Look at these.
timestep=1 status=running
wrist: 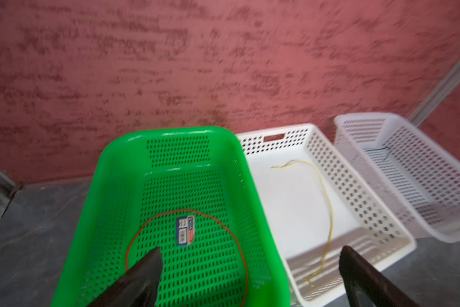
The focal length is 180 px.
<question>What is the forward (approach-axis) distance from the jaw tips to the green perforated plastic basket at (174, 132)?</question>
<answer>0.312 m</answer>
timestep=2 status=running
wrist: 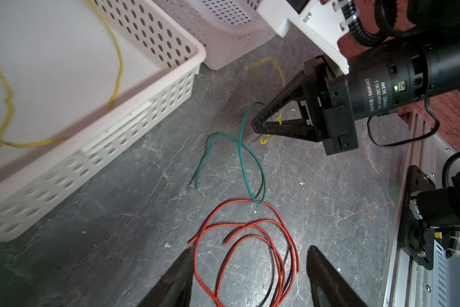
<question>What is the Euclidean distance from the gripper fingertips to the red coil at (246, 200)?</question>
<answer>0.151 m</answer>
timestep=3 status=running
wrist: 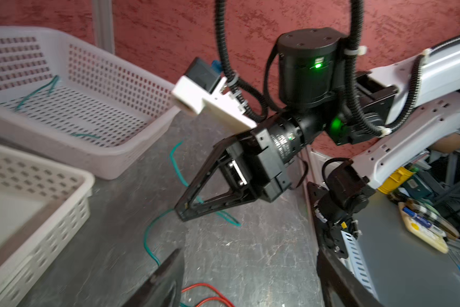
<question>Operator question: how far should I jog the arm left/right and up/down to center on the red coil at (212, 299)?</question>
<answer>Left: 0.055 m and down: 0.205 m</answer>
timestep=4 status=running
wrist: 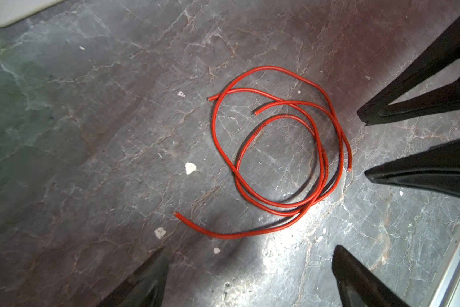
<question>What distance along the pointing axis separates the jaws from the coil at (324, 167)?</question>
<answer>0.086 m</answer>
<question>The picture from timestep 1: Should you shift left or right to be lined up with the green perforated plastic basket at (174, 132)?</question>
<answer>Left</answer>
